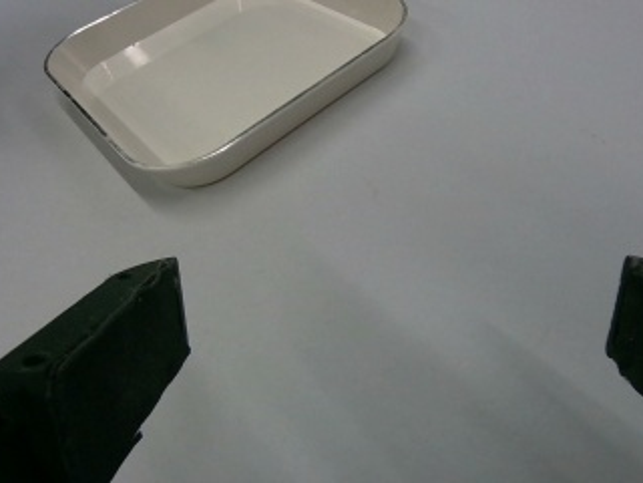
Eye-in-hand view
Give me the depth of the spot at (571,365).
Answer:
approx. 0.116 metres
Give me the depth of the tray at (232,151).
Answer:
approx. 0.173 metres
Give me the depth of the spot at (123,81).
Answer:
approx. 0.243 metres
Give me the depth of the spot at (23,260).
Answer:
approx. 0.182 metres
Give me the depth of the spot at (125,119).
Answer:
approx. 0.221 metres
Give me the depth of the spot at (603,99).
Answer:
approx. 0.171 metres
